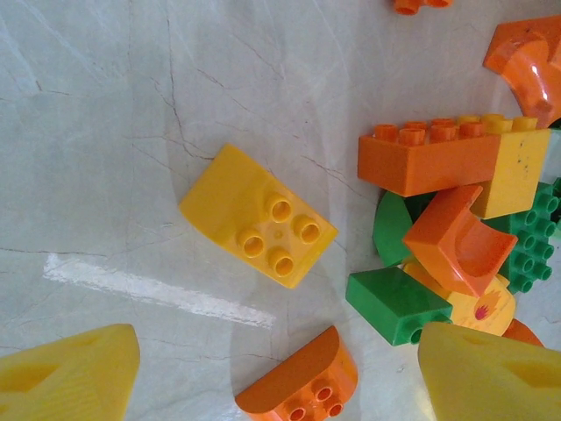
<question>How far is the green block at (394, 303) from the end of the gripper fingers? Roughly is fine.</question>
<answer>about 8 cm</answer>
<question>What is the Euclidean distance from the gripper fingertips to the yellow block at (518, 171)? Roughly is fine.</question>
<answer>about 13 cm</answer>
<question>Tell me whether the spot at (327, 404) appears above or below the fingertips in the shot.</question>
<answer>below</answer>
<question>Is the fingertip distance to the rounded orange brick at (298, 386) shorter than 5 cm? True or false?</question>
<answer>false</answer>
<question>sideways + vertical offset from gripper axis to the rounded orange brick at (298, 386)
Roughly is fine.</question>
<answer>1 cm right and 8 cm down</answer>
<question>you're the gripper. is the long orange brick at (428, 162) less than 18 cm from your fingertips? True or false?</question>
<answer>true</answer>
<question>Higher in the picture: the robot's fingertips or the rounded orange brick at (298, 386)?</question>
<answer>the robot's fingertips</answer>
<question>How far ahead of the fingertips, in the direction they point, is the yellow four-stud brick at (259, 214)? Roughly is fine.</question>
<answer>about 4 cm</answer>
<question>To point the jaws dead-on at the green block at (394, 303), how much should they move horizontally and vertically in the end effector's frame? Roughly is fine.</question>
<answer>5 cm right and 3 cm down</answer>
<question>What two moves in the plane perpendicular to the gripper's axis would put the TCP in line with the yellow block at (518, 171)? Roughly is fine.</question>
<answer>11 cm right and 2 cm up</answer>
